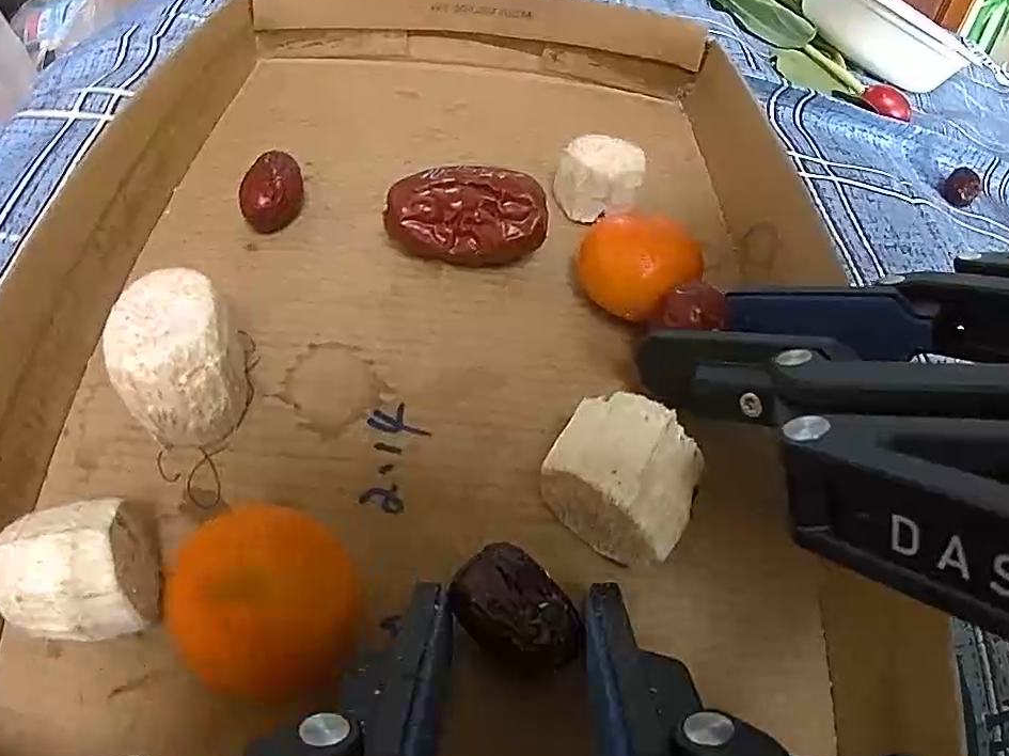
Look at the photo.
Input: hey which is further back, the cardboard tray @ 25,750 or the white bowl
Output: the white bowl
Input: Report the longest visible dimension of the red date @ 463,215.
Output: 44 mm
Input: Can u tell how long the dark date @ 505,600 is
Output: 27 mm
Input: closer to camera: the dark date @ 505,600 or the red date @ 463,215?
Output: the dark date
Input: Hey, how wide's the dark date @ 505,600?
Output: 18 mm
